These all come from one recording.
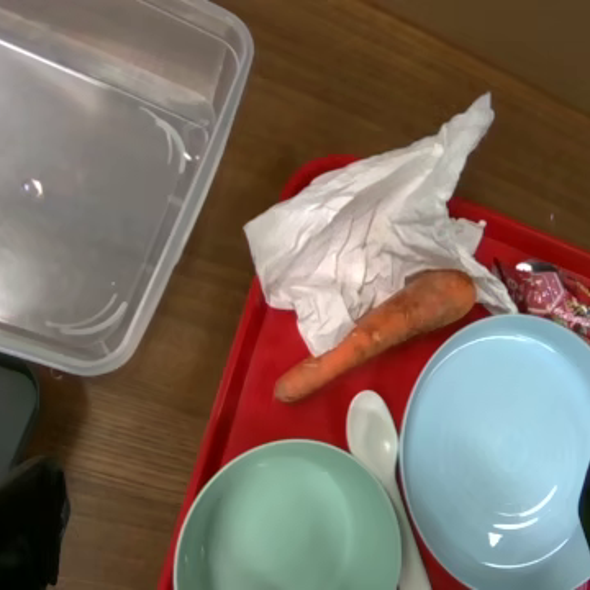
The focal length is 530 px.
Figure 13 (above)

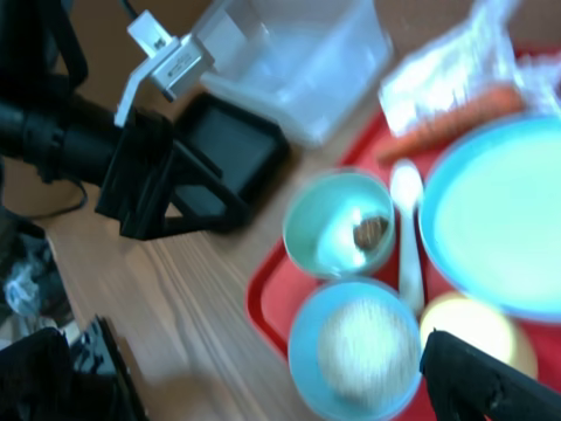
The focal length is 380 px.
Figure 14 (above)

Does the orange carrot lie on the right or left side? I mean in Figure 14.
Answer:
right
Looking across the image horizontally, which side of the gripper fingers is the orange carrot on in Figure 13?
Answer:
right
